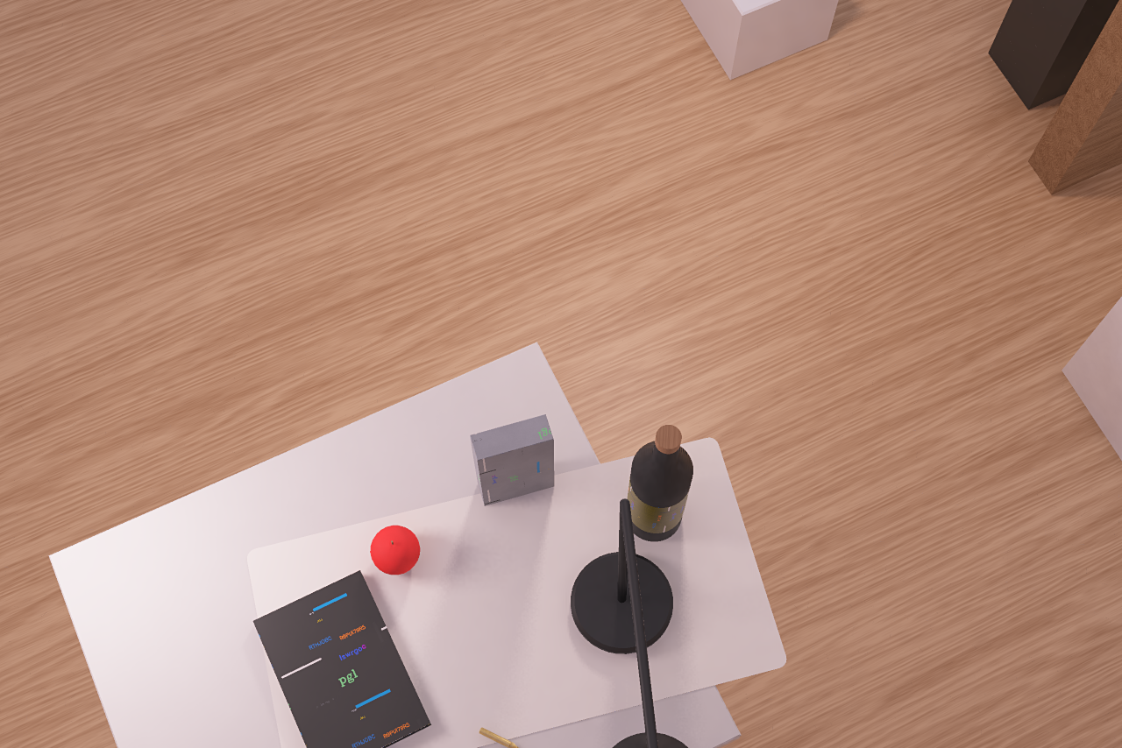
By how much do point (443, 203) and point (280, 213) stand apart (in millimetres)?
335

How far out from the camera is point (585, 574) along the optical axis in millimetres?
1916

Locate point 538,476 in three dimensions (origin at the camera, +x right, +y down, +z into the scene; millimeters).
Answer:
(-29, 135, 1924)

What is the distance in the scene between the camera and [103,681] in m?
1.882

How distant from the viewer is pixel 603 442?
283.7 centimetres

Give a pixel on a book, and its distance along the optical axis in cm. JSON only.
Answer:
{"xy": [341, 669], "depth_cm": 187.2}

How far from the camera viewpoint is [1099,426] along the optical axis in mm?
2843

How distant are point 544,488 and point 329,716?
1.335ft

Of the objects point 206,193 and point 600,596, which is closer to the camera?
point 600,596

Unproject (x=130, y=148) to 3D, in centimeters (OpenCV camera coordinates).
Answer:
(-90.6, -47.5, 309.1)

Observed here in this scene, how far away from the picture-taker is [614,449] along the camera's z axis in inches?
111.48

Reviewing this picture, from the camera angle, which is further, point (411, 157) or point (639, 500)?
point (411, 157)

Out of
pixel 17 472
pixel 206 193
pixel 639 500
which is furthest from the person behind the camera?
pixel 206 193

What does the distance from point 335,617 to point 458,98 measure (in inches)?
60.46

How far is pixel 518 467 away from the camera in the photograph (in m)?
1.866

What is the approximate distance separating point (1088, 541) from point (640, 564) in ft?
4.012

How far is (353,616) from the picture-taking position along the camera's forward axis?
74.74 inches

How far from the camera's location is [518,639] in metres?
1.901
